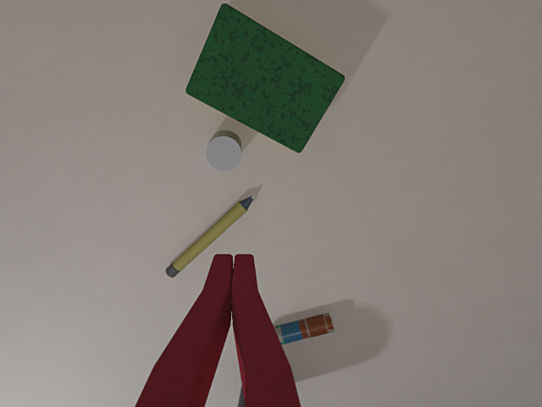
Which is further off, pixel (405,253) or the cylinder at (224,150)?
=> pixel (405,253)
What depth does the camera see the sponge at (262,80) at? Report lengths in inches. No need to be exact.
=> 9 inches
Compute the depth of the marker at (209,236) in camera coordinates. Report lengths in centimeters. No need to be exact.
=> 31 centimeters
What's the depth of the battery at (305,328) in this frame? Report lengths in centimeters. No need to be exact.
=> 36 centimeters
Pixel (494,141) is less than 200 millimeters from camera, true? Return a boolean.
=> false
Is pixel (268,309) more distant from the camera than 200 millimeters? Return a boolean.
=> true
